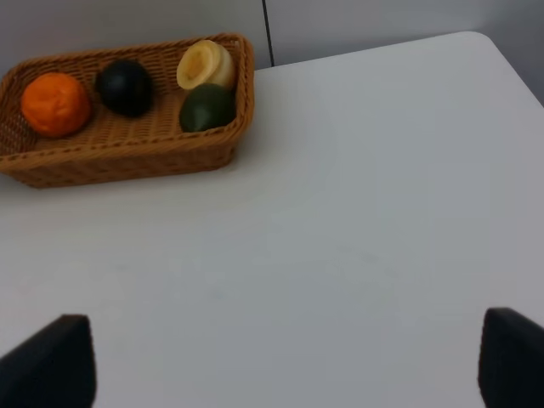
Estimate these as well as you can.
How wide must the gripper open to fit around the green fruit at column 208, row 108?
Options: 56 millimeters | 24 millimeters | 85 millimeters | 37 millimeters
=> 56 millimeters
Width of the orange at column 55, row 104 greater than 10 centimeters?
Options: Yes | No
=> No
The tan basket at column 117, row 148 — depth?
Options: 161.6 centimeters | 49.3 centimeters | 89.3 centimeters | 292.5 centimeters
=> 49.3 centimeters
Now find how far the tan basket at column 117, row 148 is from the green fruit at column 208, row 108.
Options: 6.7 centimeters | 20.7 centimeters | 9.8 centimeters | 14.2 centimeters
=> 9.8 centimeters
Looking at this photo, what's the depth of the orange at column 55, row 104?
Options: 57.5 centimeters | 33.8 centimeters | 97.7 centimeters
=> 57.5 centimeters
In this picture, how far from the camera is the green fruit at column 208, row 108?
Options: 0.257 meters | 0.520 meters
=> 0.520 meters
